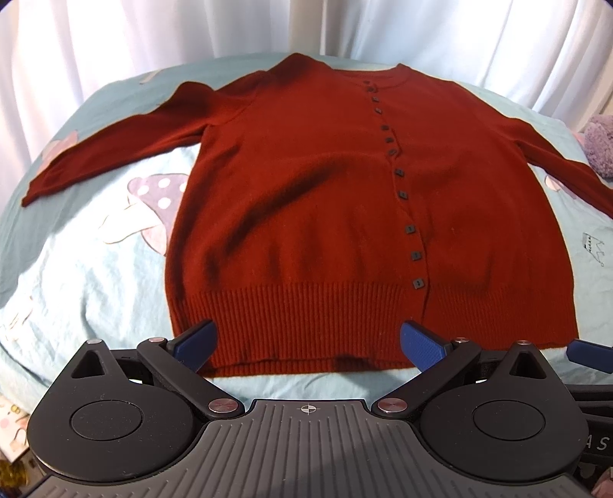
1. the depth at the pale blue sheet near (88, 268) (centimeters)? Format: JSON
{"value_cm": 26.0}
2. Looking at this photo, what's the depth of the spot at pixel (81, 289) (centimeters)? Format: JSON
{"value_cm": 24.7}
3. Give me the depth of the spot at pixel (224, 301). Report lengths in centimeters. Format: JSON
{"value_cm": 23.7}
4. Determine whether the spot at pixel (171, 253) or the spot at pixel (451, 96) is closer to the camera. Format: JSON
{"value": "spot at pixel (171, 253)"}
5. What's the spatial distance between the pale blue sheet near (88, 268) and the dark red buttoned cardigan near (326, 215) (centimeters)? Format: JSON
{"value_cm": 27.2}
